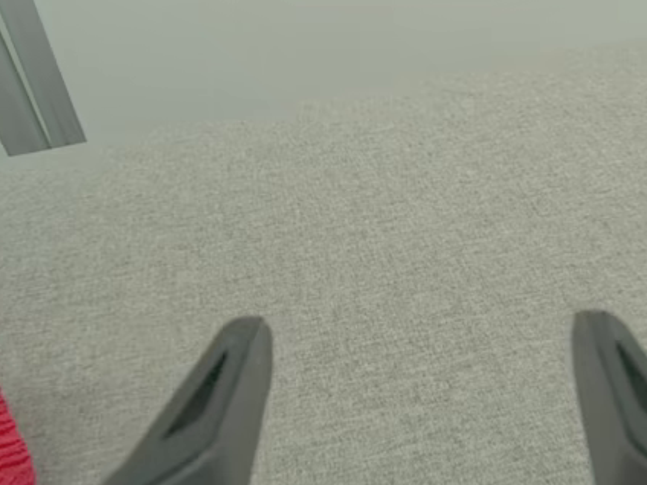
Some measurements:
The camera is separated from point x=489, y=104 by 0.398 m.
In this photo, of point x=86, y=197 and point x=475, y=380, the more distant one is point x=86, y=197.
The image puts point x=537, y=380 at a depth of 0.223 m.
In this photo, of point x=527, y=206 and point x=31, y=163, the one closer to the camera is point x=527, y=206.
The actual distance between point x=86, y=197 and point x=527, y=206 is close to 0.203 m.
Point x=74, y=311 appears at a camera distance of 0.281 m.
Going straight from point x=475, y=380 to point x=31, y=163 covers 0.297 m.
